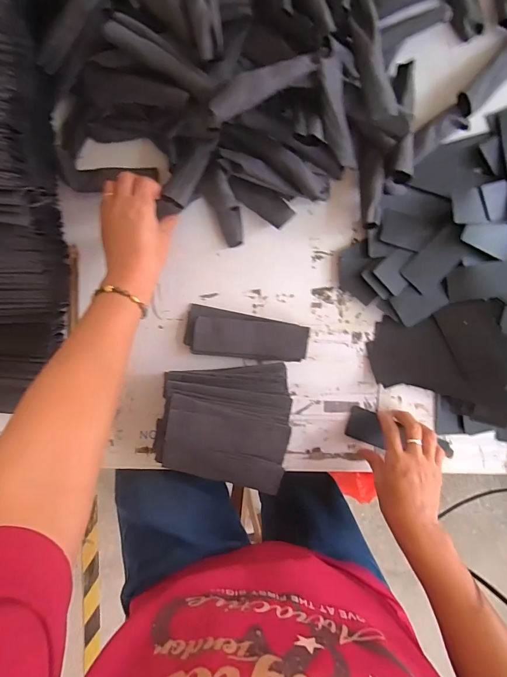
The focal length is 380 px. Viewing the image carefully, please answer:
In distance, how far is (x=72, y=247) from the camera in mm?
508

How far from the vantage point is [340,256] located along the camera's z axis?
0.52 meters

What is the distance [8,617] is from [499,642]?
0.42 meters

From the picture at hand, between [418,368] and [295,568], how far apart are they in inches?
11.77

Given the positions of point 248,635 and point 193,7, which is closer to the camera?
point 248,635

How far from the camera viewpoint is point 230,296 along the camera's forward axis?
1.705ft

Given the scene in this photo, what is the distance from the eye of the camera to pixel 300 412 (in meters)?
0.54

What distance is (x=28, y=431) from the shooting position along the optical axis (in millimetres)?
286

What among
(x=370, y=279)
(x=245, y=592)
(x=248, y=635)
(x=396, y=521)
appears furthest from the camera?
(x=370, y=279)

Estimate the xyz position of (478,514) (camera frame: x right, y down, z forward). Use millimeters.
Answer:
(822, 644, 1382)

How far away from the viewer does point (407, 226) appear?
49.2 centimetres

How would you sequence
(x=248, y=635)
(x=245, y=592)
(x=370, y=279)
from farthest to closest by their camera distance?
1. (x=370, y=279)
2. (x=245, y=592)
3. (x=248, y=635)

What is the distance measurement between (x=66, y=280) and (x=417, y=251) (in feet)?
1.53

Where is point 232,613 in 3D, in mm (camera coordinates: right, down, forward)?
(-16, 213, 293)

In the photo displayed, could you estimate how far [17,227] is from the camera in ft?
1.34

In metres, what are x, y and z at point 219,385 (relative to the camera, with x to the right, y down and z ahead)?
(-0.042, 0.059, 0.474)

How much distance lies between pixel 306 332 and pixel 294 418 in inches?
4.99

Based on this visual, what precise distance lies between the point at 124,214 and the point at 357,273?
300mm

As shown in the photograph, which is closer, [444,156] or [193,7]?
[193,7]

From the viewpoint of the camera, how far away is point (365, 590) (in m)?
0.42

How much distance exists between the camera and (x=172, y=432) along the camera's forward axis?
0.46m

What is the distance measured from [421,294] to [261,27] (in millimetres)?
356
